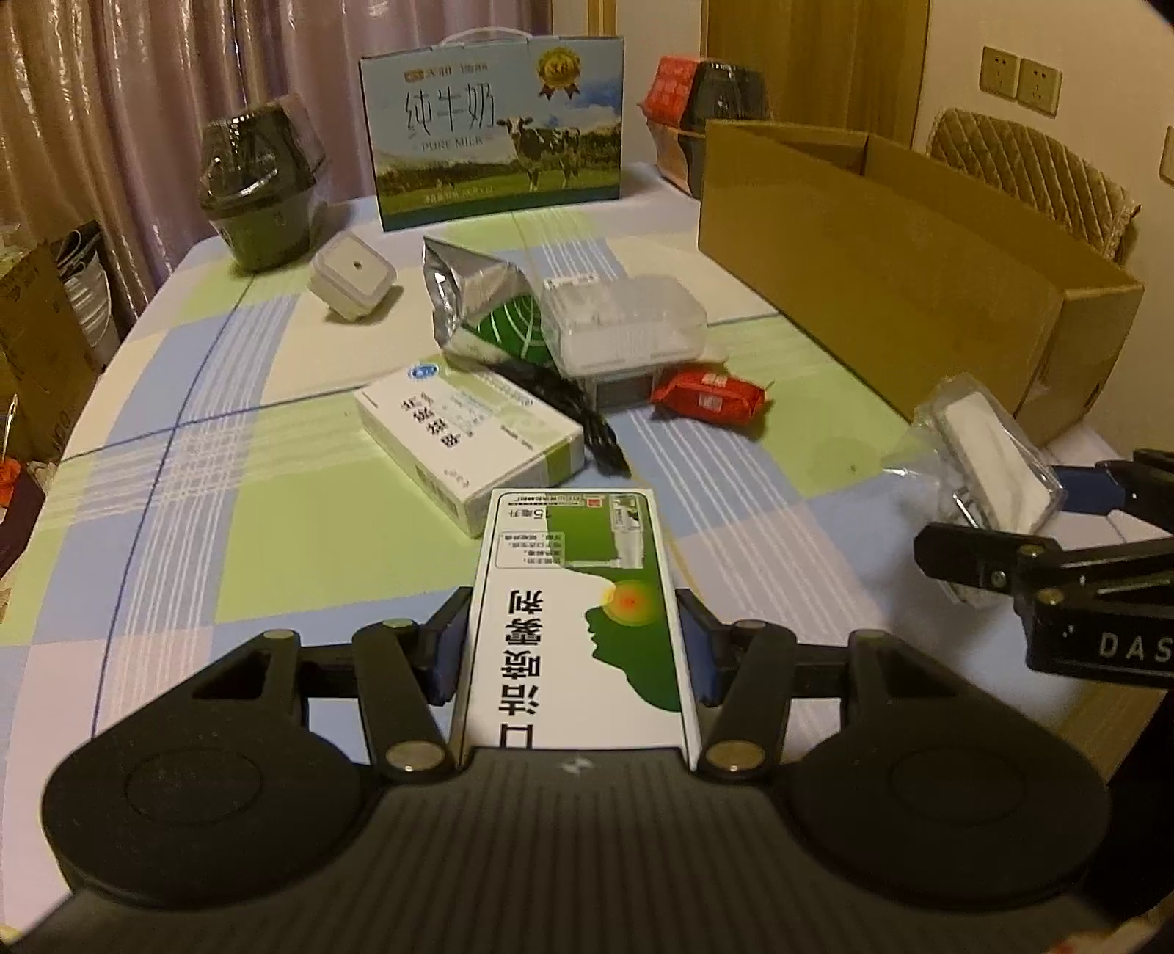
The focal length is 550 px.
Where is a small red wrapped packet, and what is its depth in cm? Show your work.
Pixel: (709, 397)
Opposite edges: (658, 381), (760, 413)
Span in the image = √((760 - 658)² + (413 - 381)²) = 107 px
True span ≈ 6.0 cm
Depth = focal length × true span / span in the image = 550 × 6.0 / 107 = 30.8 cm
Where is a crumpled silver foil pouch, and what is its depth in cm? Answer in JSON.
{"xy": [478, 301], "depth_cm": 32.8}
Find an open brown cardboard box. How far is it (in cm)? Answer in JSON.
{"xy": [903, 287], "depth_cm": 26.9}
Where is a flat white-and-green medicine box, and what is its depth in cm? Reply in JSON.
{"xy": [470, 441], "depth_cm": 25.9}
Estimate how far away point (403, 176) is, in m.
0.492
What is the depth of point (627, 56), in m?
0.818
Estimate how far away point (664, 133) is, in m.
0.576
